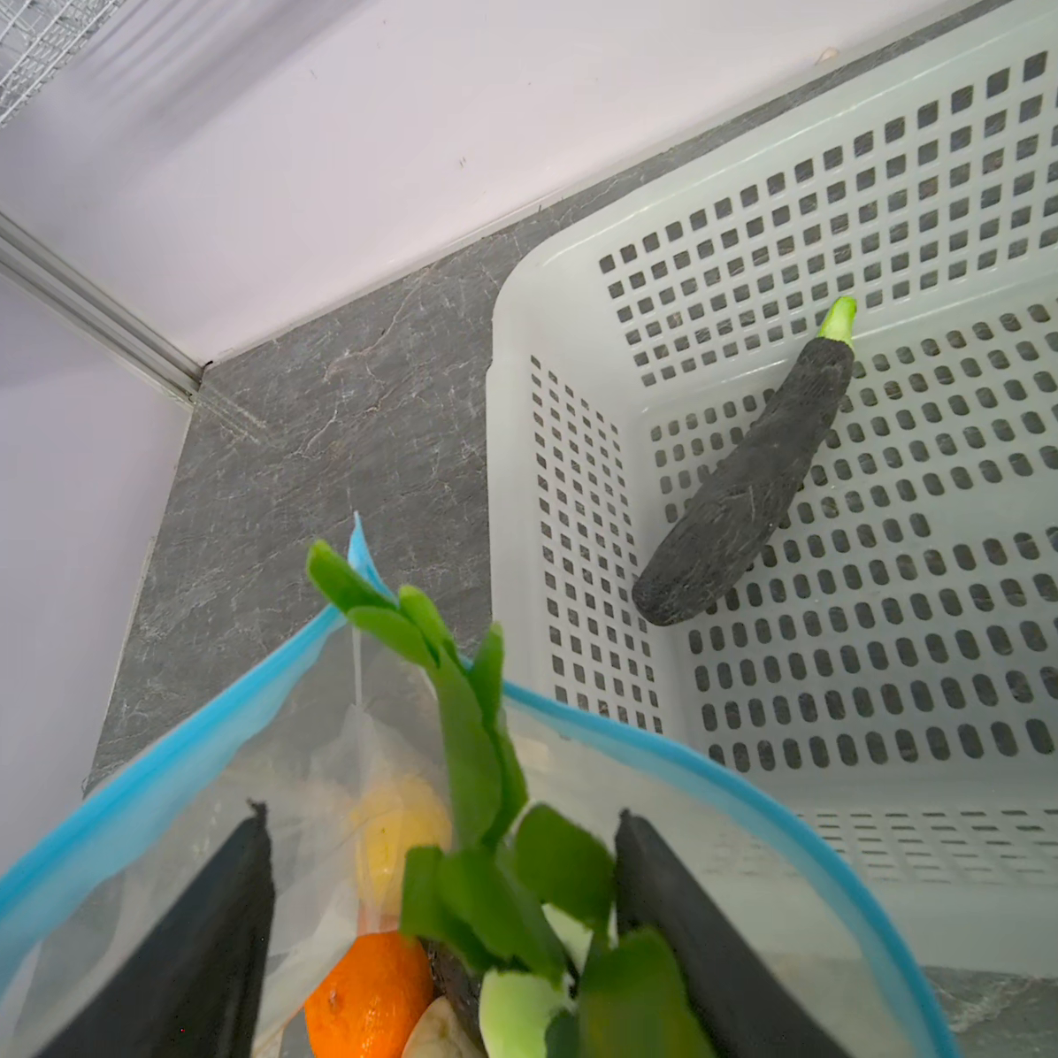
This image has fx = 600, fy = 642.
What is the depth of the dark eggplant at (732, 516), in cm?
26.0
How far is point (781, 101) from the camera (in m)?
0.392
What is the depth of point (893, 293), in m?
0.278
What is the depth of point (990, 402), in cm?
25.5
